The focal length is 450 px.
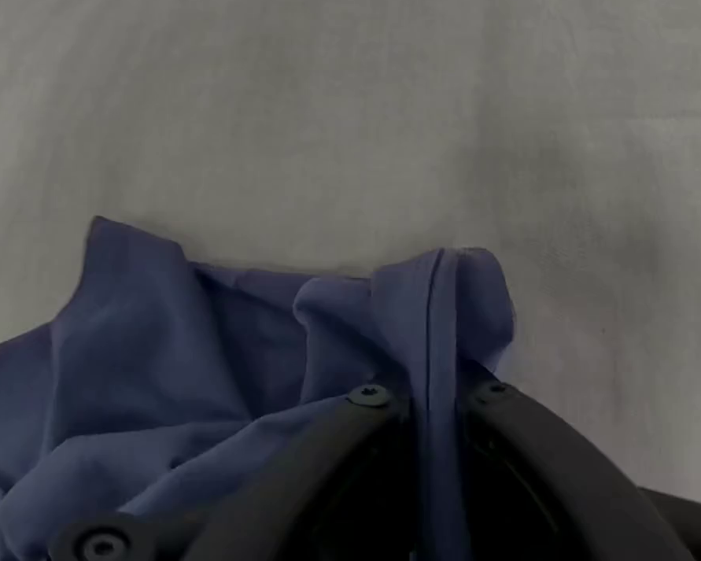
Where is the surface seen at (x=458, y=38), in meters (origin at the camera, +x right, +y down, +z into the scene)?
(0.044, -0.102, 0.166)

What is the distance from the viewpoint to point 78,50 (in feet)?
0.75

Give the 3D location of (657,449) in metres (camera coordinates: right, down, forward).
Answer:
(0.092, 0.060, 0.115)

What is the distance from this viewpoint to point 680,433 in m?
0.11

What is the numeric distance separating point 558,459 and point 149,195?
177 millimetres

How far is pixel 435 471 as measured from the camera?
9.3 centimetres

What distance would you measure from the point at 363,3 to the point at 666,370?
201 mm

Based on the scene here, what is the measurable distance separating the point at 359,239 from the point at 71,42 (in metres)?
0.24

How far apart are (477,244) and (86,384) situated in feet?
0.51

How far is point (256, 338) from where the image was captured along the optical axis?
15.2cm

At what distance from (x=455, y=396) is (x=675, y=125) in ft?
0.45

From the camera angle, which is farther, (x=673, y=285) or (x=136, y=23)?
(x=136, y=23)

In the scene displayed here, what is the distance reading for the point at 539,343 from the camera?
0.434 feet

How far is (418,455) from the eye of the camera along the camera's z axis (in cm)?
9.5

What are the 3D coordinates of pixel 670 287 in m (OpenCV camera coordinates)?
(0.105, 0.008, 0.124)

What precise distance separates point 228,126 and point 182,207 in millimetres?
39

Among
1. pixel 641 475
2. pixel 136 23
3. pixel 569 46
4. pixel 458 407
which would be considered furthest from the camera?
pixel 136 23

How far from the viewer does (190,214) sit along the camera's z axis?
6.81 inches

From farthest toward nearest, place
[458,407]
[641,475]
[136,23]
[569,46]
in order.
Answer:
1. [136,23]
2. [569,46]
3. [641,475]
4. [458,407]

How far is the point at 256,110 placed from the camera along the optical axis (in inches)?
7.06

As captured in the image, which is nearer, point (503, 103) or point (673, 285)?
point (673, 285)

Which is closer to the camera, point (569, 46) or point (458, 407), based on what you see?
point (458, 407)

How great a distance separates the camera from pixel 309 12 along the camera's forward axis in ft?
0.62
